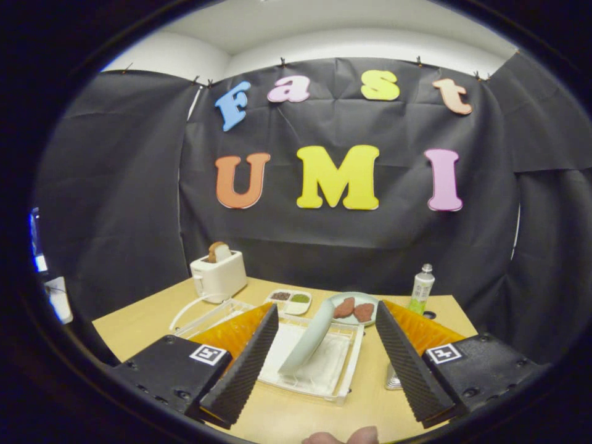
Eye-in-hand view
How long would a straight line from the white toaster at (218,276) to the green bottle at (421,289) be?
Roughly 63.5 cm in a straight line.
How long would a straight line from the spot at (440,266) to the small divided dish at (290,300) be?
Roughly 64.8 cm in a straight line.
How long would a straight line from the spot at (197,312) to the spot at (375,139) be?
Roughly 98.1 cm in a straight line.
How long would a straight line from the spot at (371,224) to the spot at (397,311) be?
Roughly 68.3 cm in a straight line.
